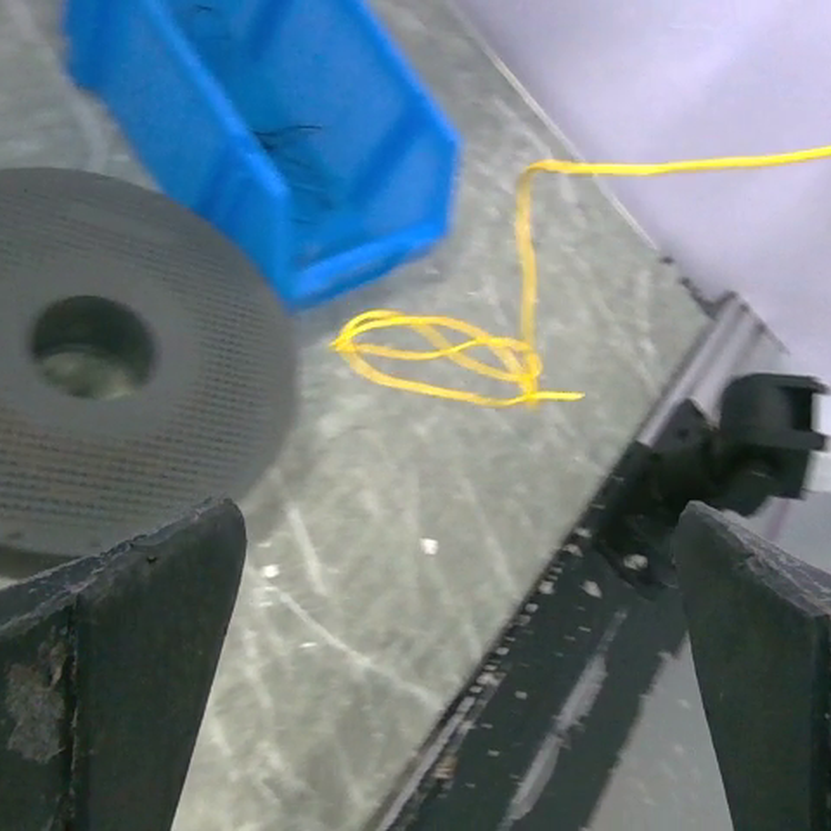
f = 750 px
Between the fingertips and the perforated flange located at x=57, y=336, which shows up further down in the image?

The fingertips are further down in the image.

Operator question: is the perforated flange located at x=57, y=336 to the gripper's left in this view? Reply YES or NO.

YES.

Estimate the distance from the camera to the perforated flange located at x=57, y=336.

Somewhere near 37.2 centimetres.

